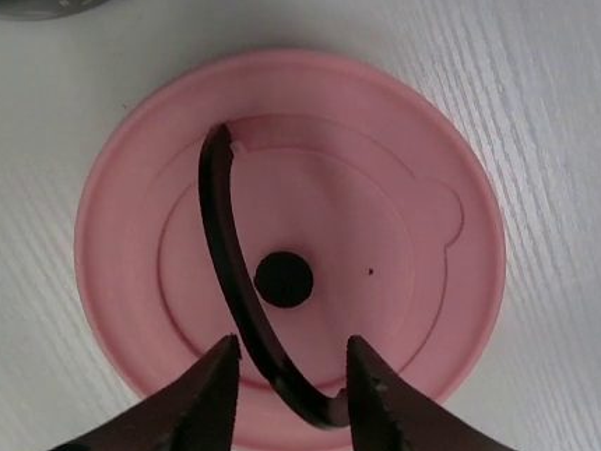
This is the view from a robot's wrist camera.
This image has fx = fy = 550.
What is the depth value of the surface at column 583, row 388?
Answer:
around 17.6 cm
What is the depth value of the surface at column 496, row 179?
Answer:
around 16.0 cm
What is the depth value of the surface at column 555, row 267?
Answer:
around 16.6 cm
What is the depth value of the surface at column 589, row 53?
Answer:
around 15.0 cm
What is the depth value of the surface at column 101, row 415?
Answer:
around 19.2 cm
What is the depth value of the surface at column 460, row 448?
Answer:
around 7.5 cm
